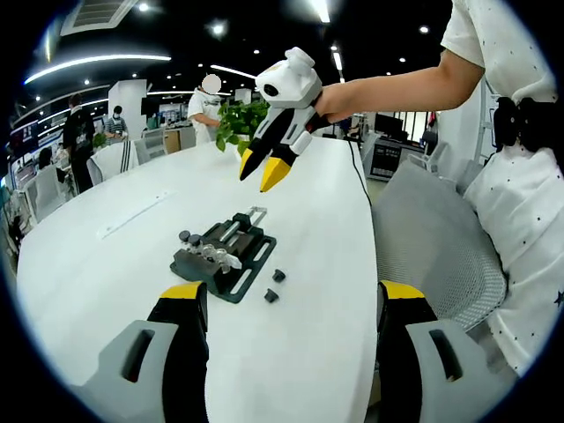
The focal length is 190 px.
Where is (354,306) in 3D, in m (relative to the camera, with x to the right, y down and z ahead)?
(0.093, 0.143, 0.221)

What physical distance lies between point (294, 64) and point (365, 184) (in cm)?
56.1

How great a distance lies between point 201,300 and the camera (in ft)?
0.29

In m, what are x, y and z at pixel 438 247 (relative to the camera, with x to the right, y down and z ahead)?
(0.229, 0.066, 0.210)

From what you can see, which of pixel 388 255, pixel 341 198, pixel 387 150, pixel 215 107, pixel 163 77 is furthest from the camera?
pixel 163 77

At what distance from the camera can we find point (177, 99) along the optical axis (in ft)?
15.67

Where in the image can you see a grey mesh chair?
(432,229)

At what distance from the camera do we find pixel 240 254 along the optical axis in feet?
0.90

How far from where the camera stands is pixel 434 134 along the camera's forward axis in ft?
6.98

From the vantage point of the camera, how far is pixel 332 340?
17.5 cm

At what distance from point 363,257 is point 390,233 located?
9.2 cm

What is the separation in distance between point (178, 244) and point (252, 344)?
242mm

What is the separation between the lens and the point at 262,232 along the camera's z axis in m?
0.34

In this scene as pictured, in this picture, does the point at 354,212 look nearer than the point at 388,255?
No

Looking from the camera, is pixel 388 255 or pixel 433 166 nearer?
pixel 388 255

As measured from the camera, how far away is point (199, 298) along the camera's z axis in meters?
0.09

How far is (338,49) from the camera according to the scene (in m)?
3.18

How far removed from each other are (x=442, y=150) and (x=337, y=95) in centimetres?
273.8
